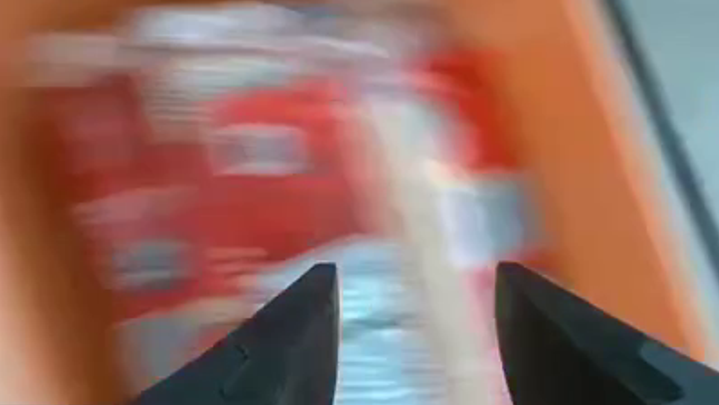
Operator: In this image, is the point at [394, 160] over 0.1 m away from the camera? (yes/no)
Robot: Yes.
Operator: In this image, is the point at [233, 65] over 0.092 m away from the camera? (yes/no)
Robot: Yes.
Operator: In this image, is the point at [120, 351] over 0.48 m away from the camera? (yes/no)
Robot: No.
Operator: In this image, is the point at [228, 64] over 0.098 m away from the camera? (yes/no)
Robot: Yes.
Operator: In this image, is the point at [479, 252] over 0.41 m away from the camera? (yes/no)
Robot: No.
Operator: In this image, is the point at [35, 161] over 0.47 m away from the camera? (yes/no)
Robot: No.
